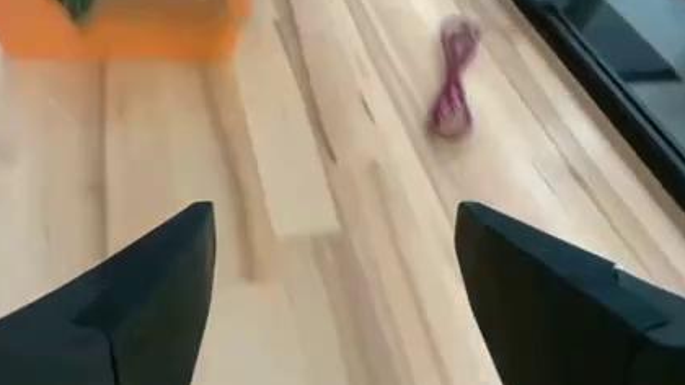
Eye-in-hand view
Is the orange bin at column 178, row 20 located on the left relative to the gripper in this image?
yep
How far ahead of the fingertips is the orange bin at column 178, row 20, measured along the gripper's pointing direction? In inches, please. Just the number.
10.5
